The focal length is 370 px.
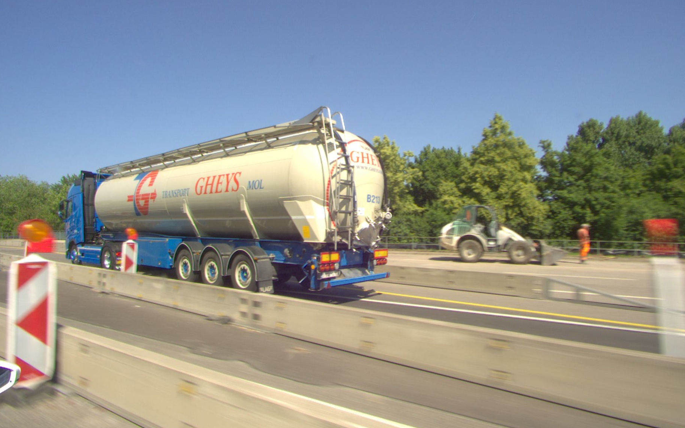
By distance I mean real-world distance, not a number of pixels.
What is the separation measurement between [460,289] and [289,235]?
4.67 metres

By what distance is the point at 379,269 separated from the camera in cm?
809

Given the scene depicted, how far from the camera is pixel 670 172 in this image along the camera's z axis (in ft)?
91.5

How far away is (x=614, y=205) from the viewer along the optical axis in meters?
25.7

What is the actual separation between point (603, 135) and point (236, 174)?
195 feet

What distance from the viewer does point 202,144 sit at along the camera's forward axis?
9946 mm

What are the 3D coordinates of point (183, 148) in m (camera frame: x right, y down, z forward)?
(-4.56, -1.79, 10.57)

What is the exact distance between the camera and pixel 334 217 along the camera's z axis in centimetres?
703

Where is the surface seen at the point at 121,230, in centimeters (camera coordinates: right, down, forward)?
(-835, 61, 1390)

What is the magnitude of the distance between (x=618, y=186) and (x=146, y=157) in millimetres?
30256

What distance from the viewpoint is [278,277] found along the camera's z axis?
7800mm

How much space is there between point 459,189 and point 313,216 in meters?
24.9

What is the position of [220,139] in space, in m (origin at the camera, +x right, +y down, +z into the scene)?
(-3.10, -1.82, 9.41)

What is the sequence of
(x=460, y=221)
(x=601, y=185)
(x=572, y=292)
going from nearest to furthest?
(x=572, y=292)
(x=460, y=221)
(x=601, y=185)

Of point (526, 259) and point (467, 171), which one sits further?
point (467, 171)

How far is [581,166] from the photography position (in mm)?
29393

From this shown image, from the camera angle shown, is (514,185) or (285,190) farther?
(514,185)

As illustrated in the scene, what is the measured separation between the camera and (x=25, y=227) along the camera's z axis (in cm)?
5738

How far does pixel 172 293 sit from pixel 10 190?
279ft

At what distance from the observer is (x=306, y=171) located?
7.31 metres

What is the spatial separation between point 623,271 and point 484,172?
15.1 meters

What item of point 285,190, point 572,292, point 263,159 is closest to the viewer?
point 285,190

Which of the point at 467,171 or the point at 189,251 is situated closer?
the point at 189,251
